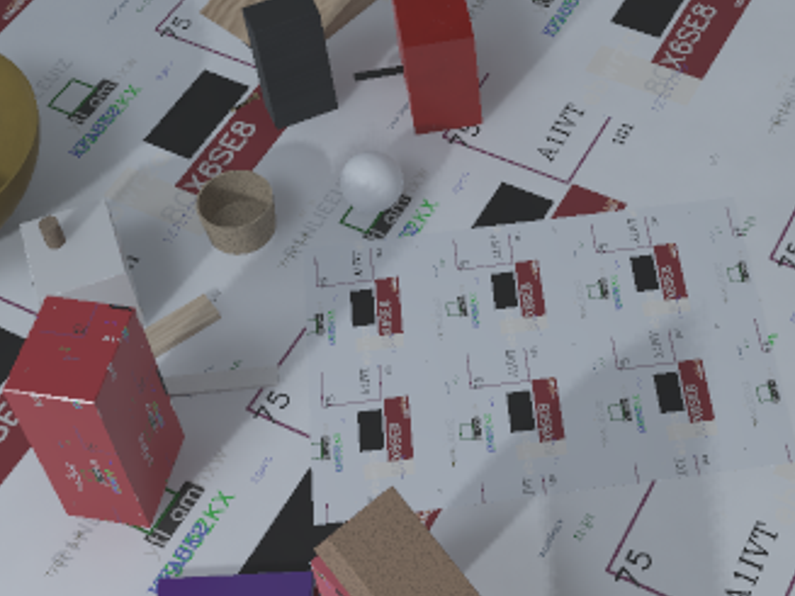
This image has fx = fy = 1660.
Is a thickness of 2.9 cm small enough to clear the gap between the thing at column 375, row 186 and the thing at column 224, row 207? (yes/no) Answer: Yes
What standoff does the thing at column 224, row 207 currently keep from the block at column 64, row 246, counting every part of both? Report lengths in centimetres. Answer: 5.3
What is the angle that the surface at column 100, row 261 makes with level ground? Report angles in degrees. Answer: 0
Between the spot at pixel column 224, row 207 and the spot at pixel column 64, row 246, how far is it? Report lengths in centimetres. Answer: 12.5
